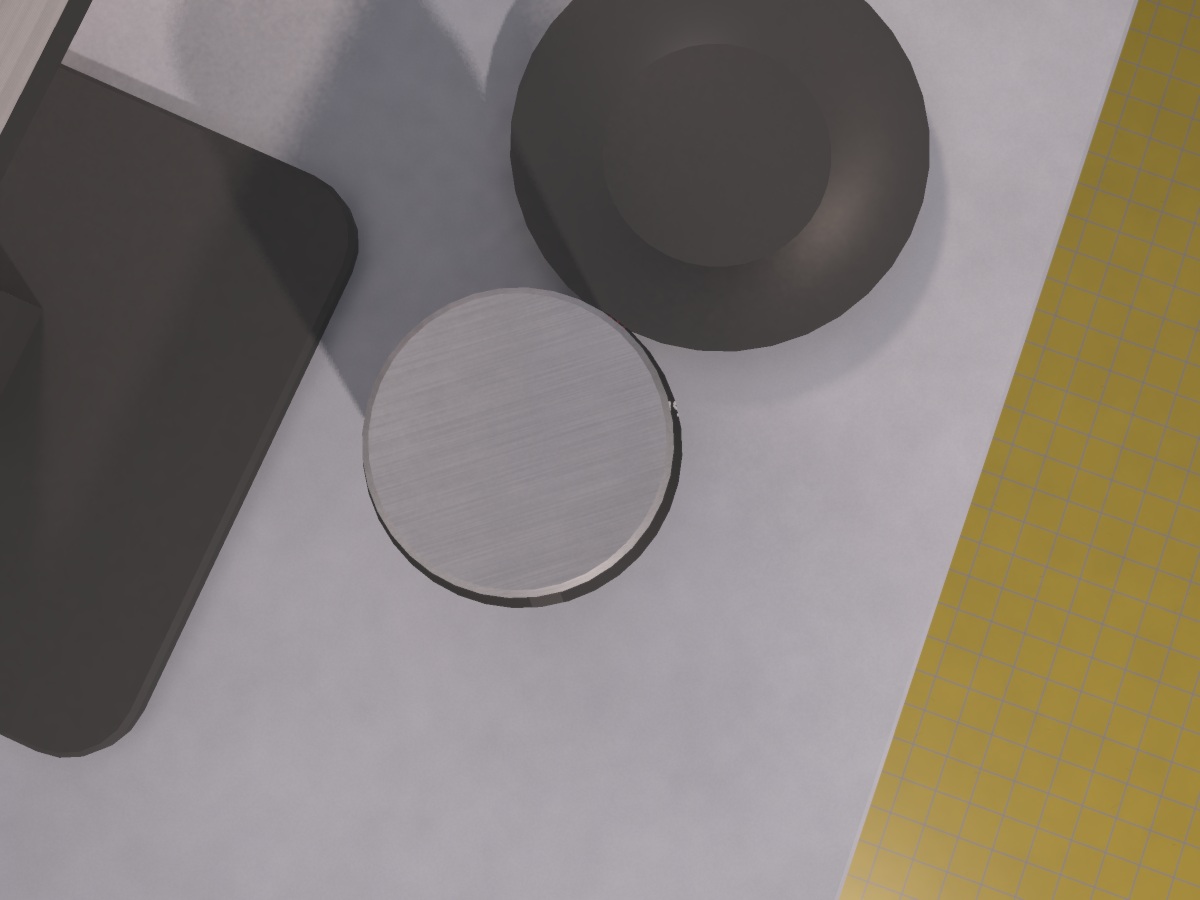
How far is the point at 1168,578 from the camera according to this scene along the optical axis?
1.187 meters

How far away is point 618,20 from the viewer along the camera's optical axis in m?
0.411

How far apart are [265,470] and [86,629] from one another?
8.0 cm

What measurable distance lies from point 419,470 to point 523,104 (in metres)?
0.168

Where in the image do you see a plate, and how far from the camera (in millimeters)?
(720, 162), 414 millimeters

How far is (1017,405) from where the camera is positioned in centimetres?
120.2

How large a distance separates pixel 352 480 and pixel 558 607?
0.281ft

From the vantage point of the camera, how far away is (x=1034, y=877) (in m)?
1.161

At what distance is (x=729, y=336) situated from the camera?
39.8 cm

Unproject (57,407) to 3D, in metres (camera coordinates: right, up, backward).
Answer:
(-0.188, 0.015, -0.400)

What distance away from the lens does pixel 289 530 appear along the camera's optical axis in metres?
0.406

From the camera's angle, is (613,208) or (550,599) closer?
(550,599)

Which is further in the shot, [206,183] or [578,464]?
[206,183]

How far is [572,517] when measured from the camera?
295 millimetres

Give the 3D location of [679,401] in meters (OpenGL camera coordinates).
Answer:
(0.028, 0.017, -0.411)

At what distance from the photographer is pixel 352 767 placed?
399 mm

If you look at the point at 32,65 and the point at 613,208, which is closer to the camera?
the point at 32,65

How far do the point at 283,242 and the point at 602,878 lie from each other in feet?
0.811
